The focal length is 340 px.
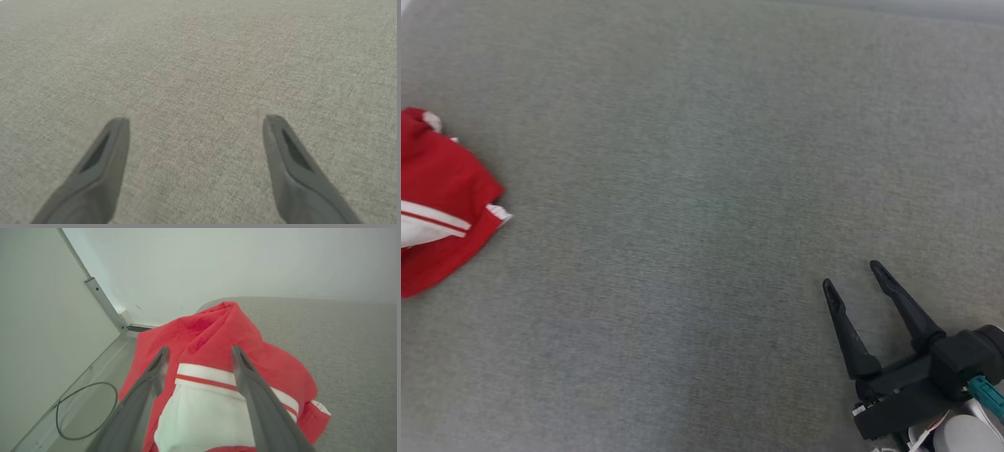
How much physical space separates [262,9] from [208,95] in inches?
4.73

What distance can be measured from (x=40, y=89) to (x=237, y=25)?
0.451 feet

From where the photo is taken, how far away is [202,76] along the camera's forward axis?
188 mm

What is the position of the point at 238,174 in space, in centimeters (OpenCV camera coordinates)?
(1.6, 2.4, 12.9)

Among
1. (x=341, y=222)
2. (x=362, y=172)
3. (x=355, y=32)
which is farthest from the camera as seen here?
(x=355, y=32)

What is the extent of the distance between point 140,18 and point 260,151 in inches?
7.43

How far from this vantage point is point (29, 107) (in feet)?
0.642

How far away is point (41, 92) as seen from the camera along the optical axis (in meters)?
0.207

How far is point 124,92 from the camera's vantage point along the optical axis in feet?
0.619

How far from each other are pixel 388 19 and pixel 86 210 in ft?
0.721

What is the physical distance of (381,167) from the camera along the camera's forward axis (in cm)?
11.9

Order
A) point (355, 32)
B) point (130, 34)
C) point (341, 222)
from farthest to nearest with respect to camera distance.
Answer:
point (130, 34) → point (355, 32) → point (341, 222)

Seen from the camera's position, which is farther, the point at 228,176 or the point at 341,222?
the point at 228,176

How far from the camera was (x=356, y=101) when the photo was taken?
0.150 metres

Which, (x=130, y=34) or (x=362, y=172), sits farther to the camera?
(x=130, y=34)

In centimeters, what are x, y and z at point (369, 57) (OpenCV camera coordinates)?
(9.3, -2.9, 17.8)

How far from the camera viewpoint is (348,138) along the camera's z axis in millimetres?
133

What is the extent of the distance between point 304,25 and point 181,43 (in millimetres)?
84

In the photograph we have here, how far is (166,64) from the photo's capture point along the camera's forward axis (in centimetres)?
20.6

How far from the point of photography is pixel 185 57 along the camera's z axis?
210mm

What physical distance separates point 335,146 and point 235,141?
1.58 inches

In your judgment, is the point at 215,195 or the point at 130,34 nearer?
the point at 215,195

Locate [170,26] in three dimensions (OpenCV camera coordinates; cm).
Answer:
(-2.0, -6.4, 25.5)
